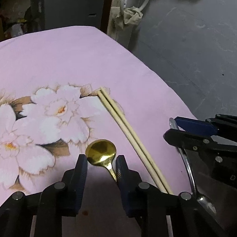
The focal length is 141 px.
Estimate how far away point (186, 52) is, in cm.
50.7
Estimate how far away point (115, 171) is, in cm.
12.2
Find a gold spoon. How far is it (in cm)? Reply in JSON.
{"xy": [101, 151], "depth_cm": 12.9}
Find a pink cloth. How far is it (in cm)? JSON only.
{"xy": [62, 60], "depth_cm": 22.1}
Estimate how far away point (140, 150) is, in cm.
14.0
